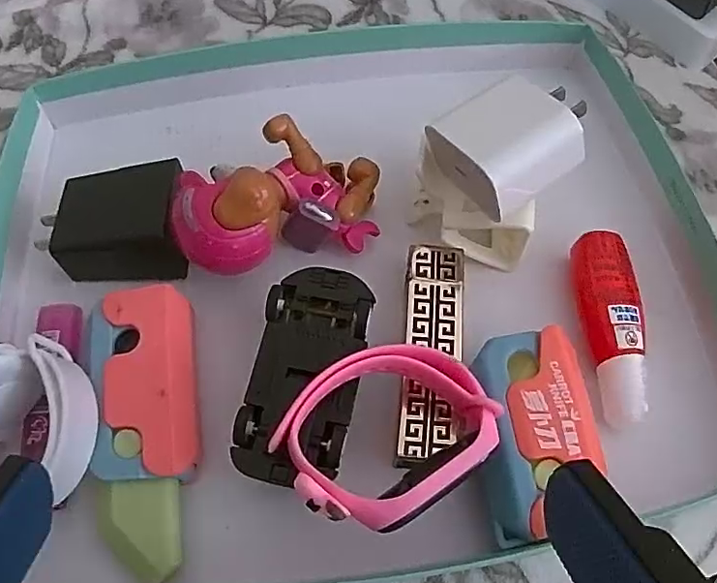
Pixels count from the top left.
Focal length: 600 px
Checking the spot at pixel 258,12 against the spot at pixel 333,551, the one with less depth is the spot at pixel 333,551.
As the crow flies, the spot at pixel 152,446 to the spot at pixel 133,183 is 10.3 centimeters.
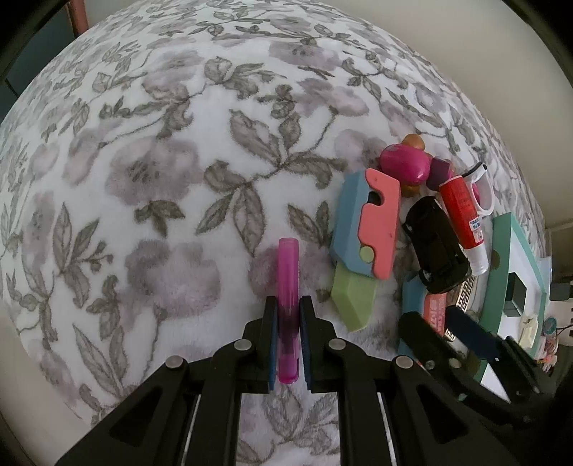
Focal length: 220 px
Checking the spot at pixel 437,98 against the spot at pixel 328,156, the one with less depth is the spot at pixel 328,156.
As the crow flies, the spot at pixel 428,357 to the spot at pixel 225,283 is 12.1 centimeters.
